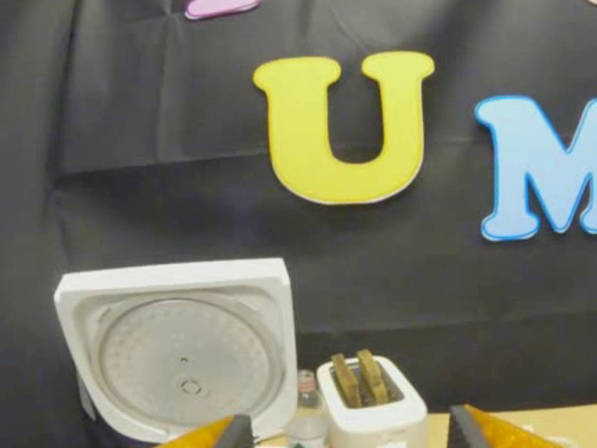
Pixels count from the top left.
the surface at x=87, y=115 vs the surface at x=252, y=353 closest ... surface at x=252, y=353
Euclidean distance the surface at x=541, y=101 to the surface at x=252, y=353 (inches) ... 29.9
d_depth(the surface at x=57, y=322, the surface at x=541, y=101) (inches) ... 7.6
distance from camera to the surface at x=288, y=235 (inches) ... 36.0
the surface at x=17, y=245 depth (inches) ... 34.5
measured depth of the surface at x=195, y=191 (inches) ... 37.6
